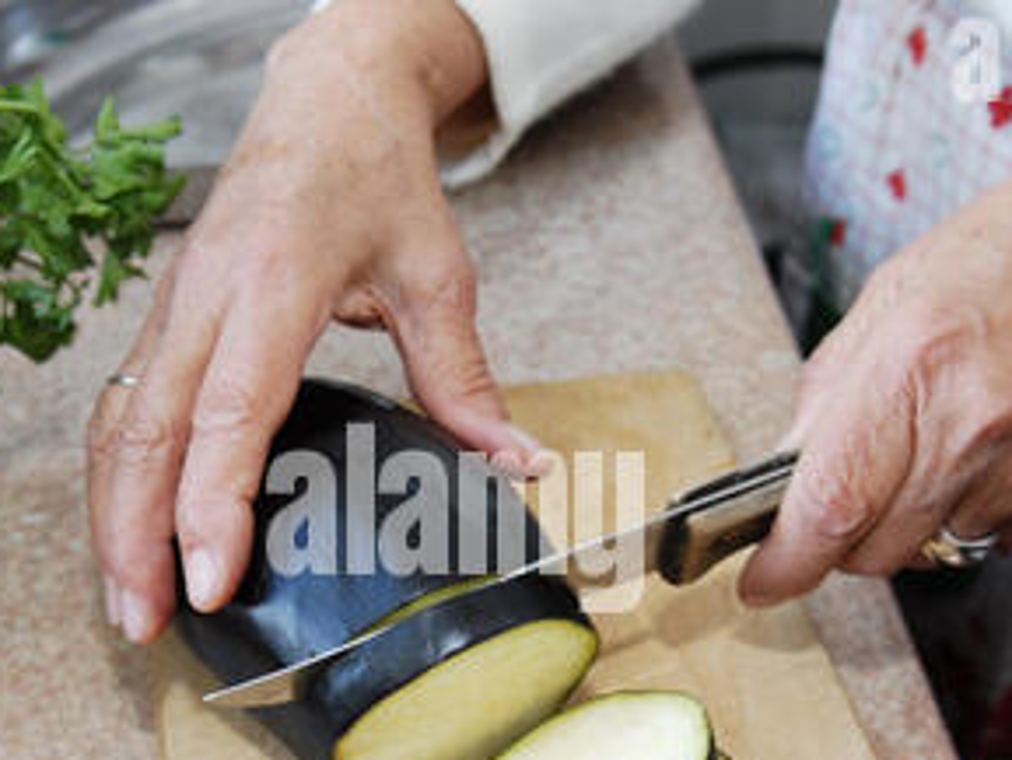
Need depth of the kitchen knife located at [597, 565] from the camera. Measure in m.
I'd say 0.571 m.
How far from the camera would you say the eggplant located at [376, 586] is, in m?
The camera is 0.551 m from the eggplant located at [376, 586].
